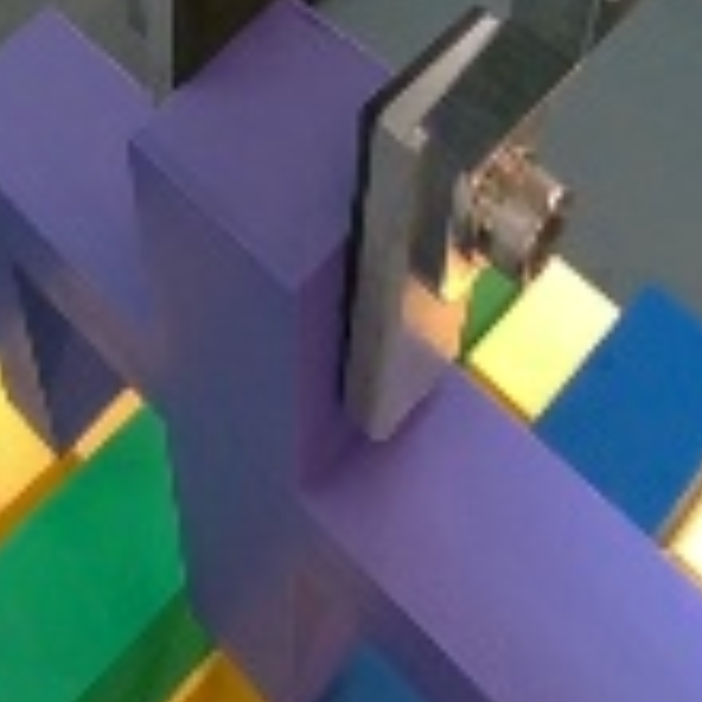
Which is the closer of the two, point 583,258 or point 481,654?
A) point 481,654 B) point 583,258
A

Which is closer: point 47,22, point 603,673?
A) point 603,673 B) point 47,22
A

Find the distance between point 411,92 and the camera.
A) 587mm B) 124mm C) 350mm D) 209mm
B

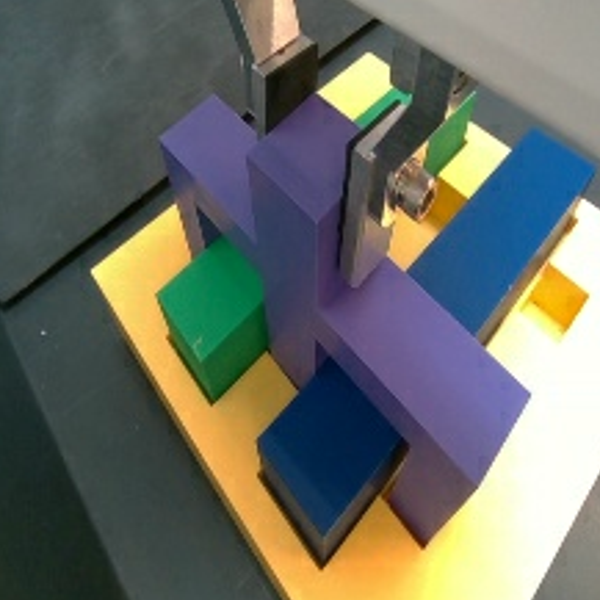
Which is the closer of the two, point 15,523 or point 446,388?
A) point 446,388 B) point 15,523
A

Which is closer: point 150,111, point 29,330?
A) point 29,330 B) point 150,111
A

Find the distance between point 200,454 and the camera.
A) 98mm B) 49mm C) 197mm
C

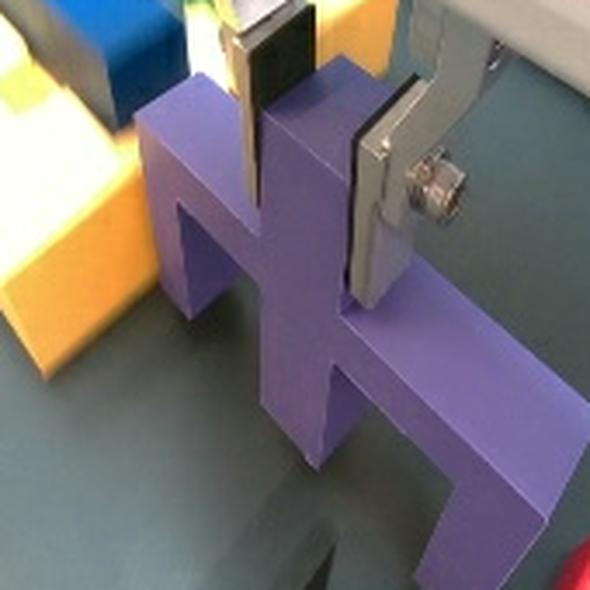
Which is the closer of the two, point 203,345 or point 414,404?
A) point 203,345 B) point 414,404
B

Which is closer: point 390,442, point 518,418?
A) point 518,418 B) point 390,442
A

Find the distance between point 147,303 and the camera.
A) 248mm B) 125mm C) 176mm D) 348mm
A

